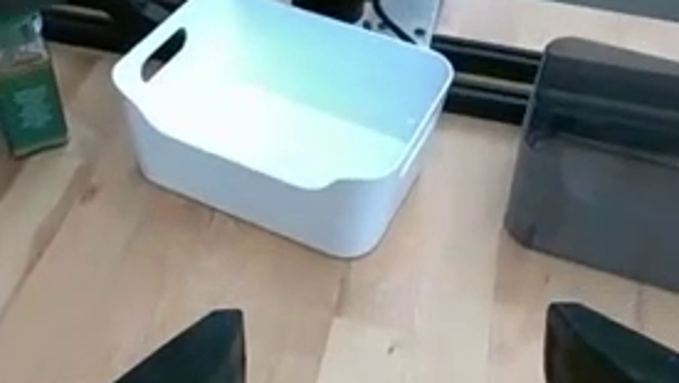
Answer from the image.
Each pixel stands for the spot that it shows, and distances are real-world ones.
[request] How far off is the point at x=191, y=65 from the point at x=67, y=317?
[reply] approx. 21.0 cm
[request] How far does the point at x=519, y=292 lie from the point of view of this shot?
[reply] approx. 50.6 cm
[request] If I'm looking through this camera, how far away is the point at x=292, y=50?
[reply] approx. 58.9 cm
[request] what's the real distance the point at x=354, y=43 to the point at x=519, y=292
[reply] approx. 20.4 cm
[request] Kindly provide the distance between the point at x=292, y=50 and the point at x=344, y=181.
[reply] approx. 16.3 cm
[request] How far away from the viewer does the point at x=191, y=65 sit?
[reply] approx. 58.3 cm
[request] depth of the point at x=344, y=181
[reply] approx. 46.4 cm
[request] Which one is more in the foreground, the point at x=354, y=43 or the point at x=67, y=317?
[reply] the point at x=67, y=317
